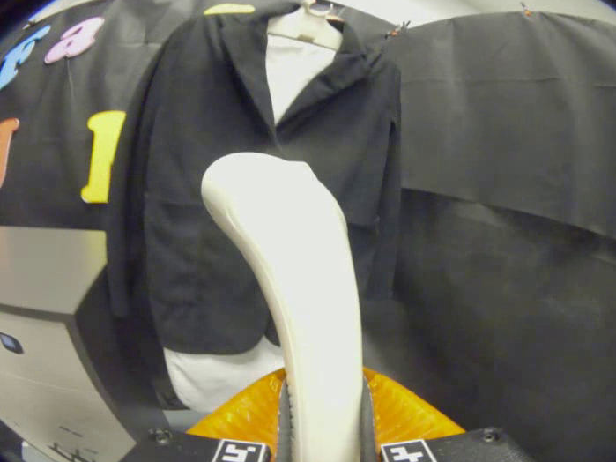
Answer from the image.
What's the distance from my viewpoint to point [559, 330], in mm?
It's 303 mm away.
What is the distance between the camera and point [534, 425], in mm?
273 mm from the camera.
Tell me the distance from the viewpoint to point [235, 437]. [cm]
That's 6.5 cm.
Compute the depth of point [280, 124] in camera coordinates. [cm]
Its depth is about 23.0 cm.
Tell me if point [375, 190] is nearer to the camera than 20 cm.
no
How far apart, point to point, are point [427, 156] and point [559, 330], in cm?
Around 47.9 cm.
